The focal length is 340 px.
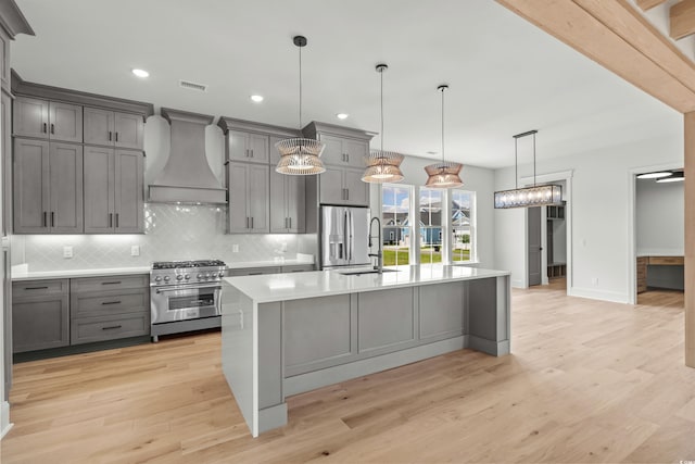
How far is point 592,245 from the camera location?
645 centimetres

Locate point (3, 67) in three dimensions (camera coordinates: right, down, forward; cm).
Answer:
(-250, -119, 247)

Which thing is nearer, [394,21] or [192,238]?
[394,21]

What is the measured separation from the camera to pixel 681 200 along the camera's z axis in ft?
23.3

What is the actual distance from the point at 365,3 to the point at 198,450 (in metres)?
3.07

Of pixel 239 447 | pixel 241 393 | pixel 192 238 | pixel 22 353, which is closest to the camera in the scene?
pixel 239 447

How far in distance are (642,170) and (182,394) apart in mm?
7459

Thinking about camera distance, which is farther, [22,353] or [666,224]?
[666,224]

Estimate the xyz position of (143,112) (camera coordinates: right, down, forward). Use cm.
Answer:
(-252, -148, 419)

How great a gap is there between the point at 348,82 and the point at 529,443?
11.1 ft

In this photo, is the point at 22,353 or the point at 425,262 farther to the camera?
the point at 425,262

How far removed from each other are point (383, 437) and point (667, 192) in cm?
869

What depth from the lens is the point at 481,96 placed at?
3.88 meters

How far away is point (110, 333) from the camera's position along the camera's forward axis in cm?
383

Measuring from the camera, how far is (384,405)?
2.53 meters

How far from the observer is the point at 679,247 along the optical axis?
7.12 meters

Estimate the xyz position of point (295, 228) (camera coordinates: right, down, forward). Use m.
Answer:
(-0.79, -0.05, 5.19)

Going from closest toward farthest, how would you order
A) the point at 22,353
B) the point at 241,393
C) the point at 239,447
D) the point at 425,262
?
the point at 239,447 → the point at 241,393 → the point at 22,353 → the point at 425,262

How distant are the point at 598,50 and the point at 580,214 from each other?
5460 millimetres

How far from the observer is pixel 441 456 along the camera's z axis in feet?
6.37

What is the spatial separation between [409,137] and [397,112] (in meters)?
1.20

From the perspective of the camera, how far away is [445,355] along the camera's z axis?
351 cm

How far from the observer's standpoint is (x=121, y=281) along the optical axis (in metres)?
3.91
